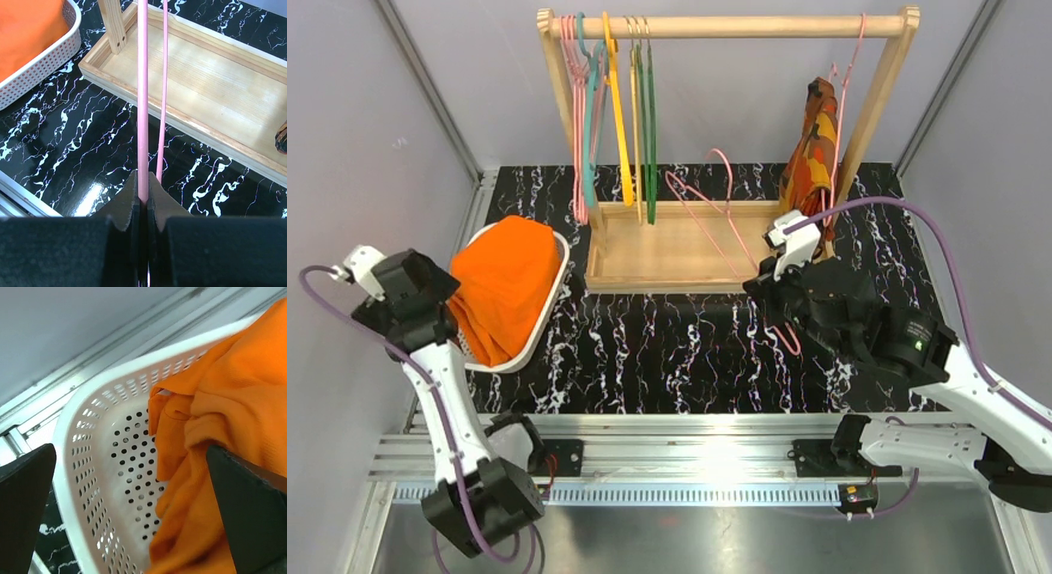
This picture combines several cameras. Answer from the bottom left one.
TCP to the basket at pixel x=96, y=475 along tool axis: 51 mm.
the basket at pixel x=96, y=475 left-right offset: Left by 41 mm.
